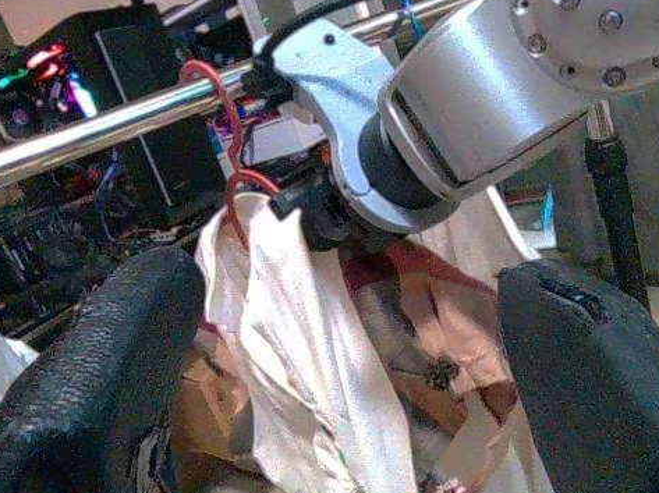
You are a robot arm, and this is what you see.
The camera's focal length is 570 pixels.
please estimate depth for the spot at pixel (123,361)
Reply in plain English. From where the picture was taken, the spot at pixel (123,361) is about 0.067 m away.
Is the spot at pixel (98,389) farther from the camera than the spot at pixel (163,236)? Nope
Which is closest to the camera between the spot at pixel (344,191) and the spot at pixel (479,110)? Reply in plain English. Comparing the spot at pixel (344,191) with the spot at pixel (479,110), the nearer to the camera is the spot at pixel (479,110).
